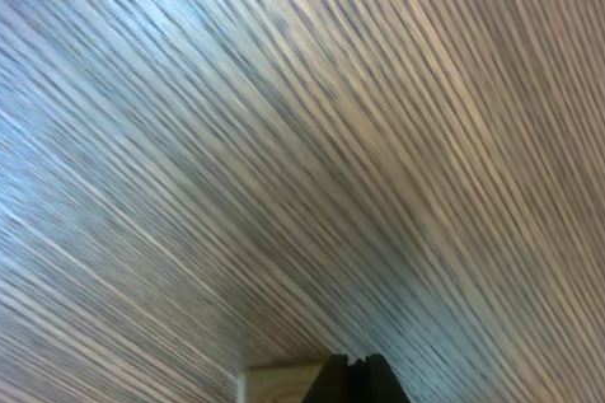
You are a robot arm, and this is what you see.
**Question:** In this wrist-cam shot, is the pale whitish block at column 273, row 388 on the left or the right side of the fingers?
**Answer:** left

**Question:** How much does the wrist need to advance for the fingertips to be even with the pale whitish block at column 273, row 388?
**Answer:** about 1.4 cm

